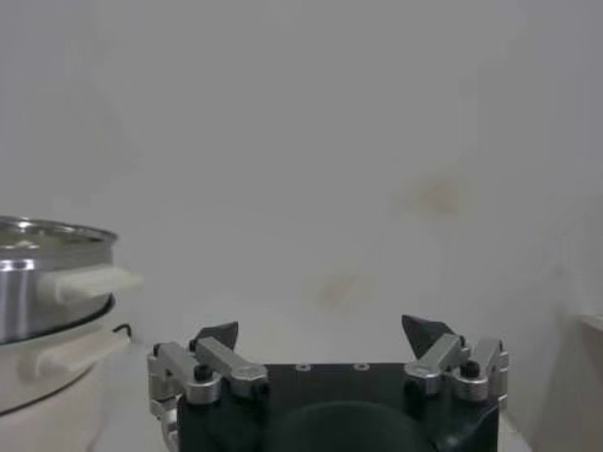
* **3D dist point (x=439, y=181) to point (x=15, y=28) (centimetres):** 78.7
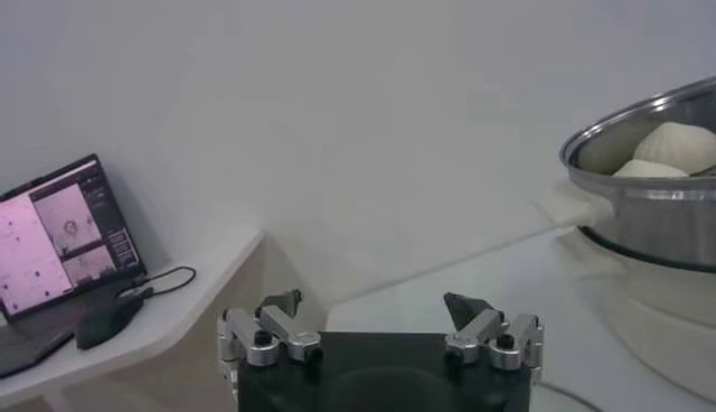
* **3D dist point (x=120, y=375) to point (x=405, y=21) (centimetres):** 98.9
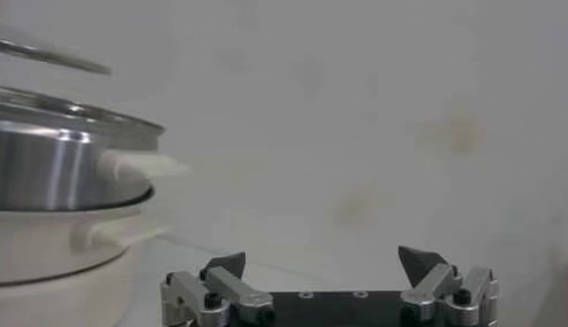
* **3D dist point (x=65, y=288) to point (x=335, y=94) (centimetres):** 49.0
